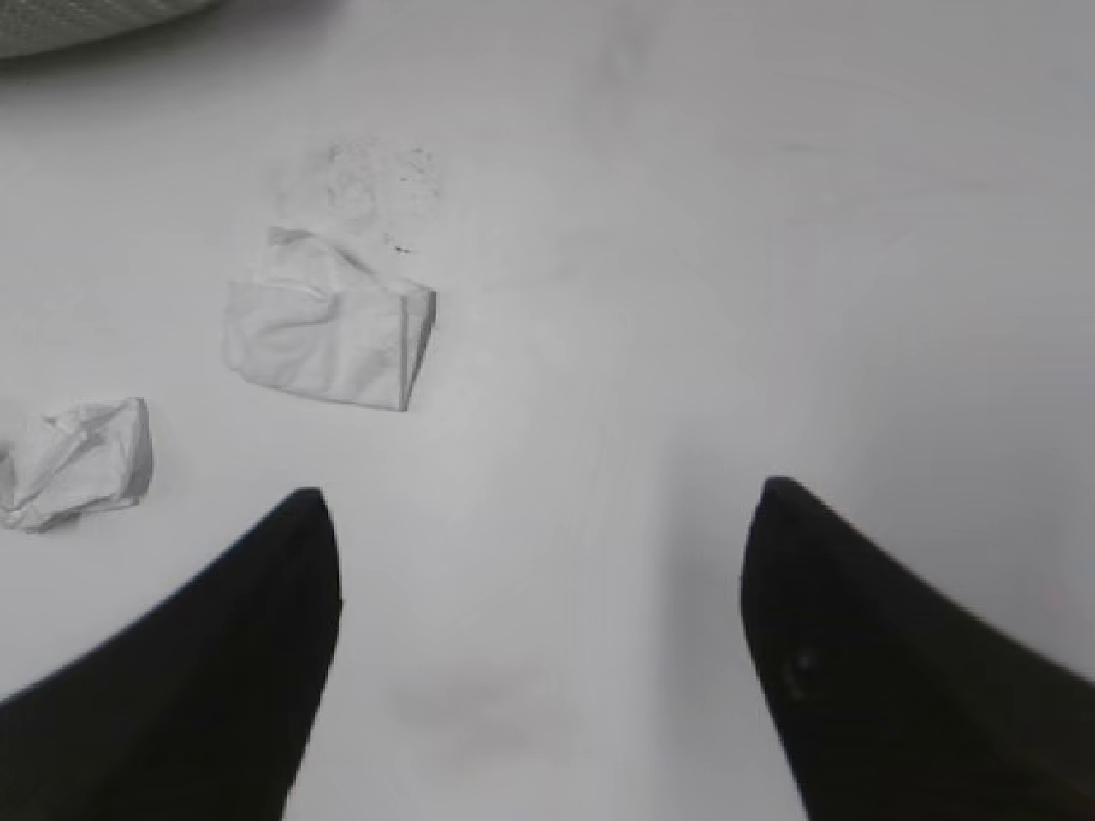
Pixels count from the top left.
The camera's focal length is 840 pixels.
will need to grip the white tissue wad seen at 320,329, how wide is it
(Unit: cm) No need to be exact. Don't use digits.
five centimetres

